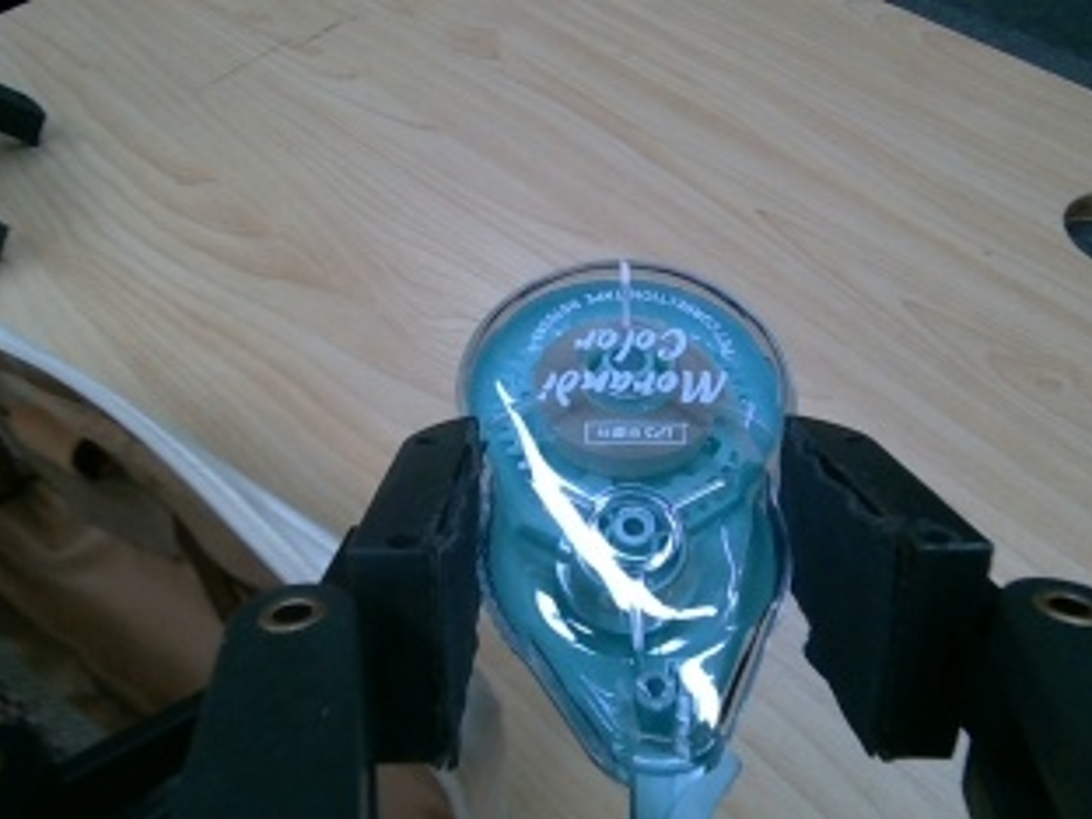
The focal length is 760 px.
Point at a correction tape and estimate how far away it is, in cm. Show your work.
Pixel: (621, 372)
Endpoints: (624, 264), (624, 782)
Span in pixels = 782 − 264 = 518 px
True span ≈ 6.5 cm
Depth = focal length × true span ÷ span in pixels = 760 × 6.5 ÷ 518 = 9.5 cm
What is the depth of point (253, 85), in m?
0.404
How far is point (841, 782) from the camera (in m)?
0.223
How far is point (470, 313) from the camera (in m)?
0.316
